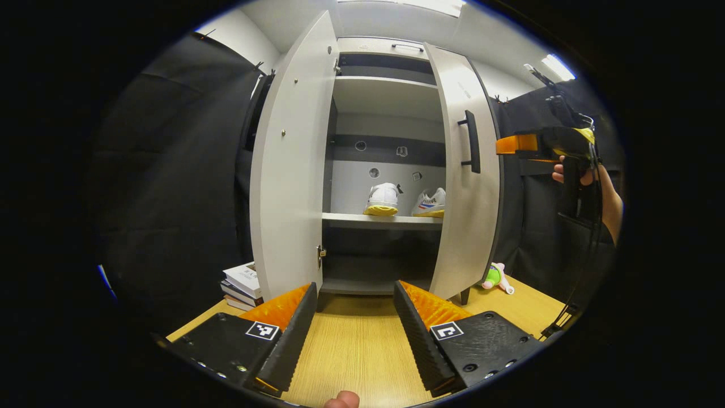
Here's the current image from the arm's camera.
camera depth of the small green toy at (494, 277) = 17.8 in
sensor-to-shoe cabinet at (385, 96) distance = 19.2 in
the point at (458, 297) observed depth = 18.6 in
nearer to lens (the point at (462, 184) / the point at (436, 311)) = the point at (436, 311)
